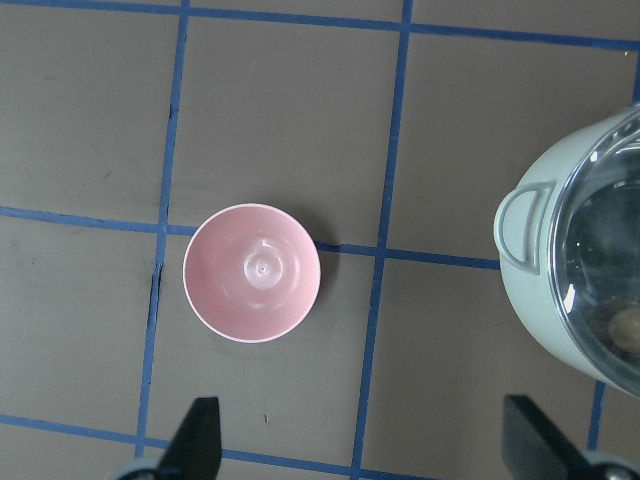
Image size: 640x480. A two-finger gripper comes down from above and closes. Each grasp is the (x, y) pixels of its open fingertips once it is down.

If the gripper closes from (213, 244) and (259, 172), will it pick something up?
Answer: No

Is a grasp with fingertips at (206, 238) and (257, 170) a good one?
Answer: No

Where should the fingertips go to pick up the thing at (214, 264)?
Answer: [[250, 273], [305, 325]]

